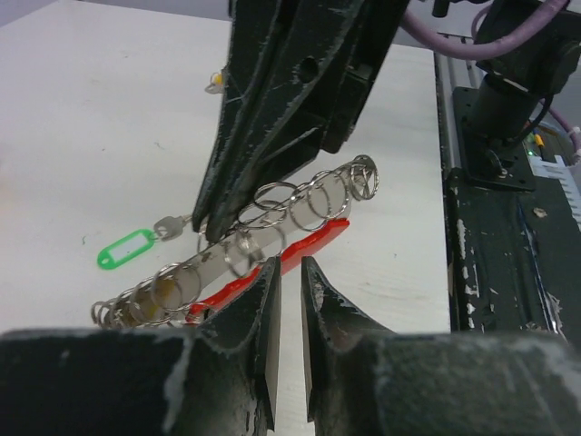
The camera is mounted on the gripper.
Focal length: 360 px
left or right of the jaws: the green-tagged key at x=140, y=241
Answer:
Left.
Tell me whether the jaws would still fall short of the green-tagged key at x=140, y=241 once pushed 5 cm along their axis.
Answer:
Yes.
